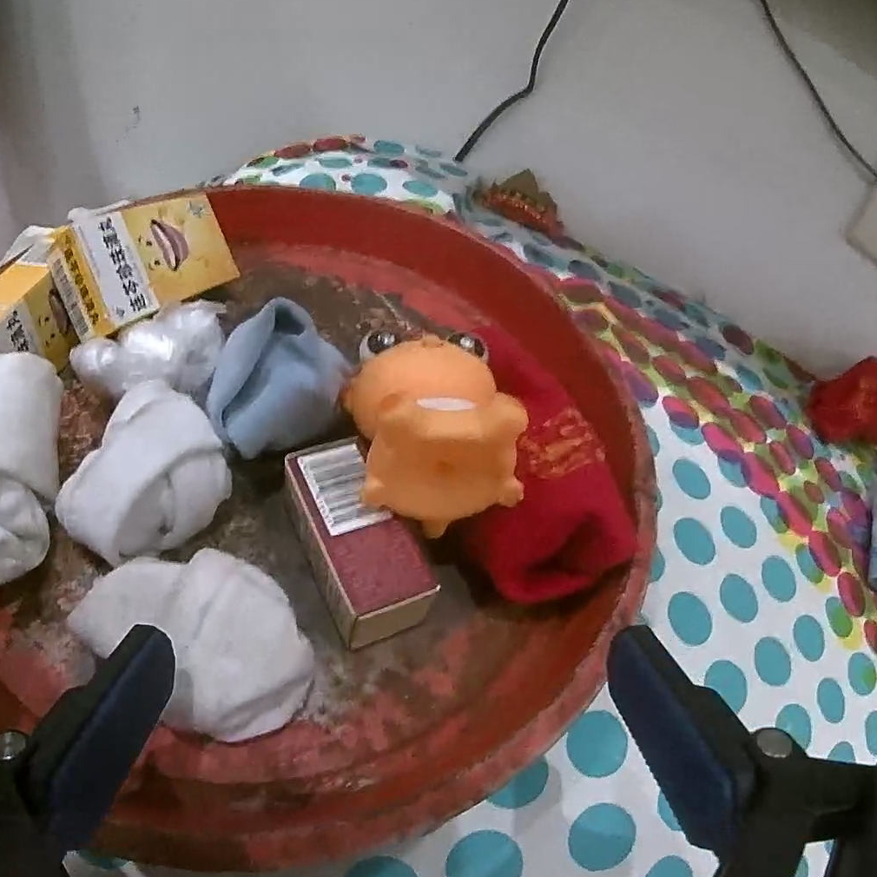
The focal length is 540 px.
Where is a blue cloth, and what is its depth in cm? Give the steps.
Location: (280, 377)
Endpoints: (216, 431), (326, 342)
Span in the image = sqrt((326 - 216)^2 + (431 - 342)^2) = 141 px
Actual span: about 4.6 cm
Distance = focal length * actual span / span in the image = 540 * 4.6 / 141 = 17.6 cm
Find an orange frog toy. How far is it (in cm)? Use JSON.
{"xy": [425, 401], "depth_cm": 15.3}
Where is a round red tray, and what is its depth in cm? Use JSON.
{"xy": [415, 726], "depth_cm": 15.6}
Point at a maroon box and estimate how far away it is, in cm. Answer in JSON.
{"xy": [366, 557], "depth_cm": 15.7}
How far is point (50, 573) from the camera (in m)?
0.165
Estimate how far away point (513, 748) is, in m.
0.121
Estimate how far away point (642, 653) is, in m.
0.091
